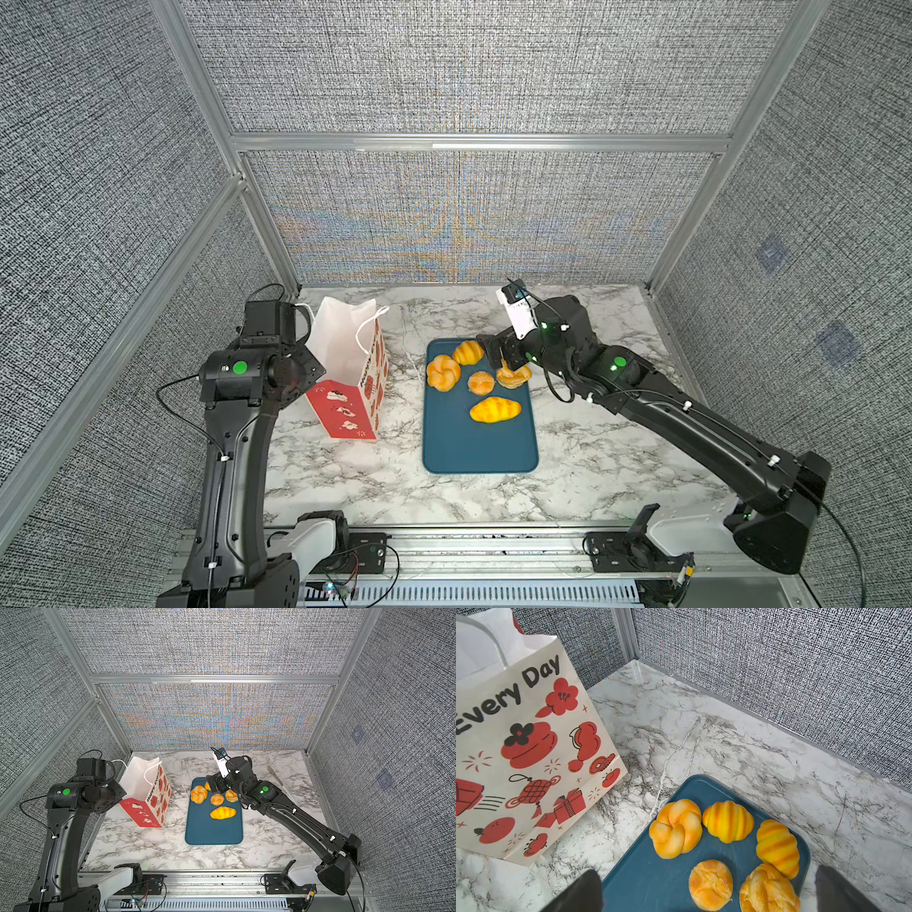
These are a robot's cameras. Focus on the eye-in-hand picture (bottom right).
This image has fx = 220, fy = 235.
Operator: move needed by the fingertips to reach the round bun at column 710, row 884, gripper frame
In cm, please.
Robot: 0.2 right / 21.8 down / 15.5 forward
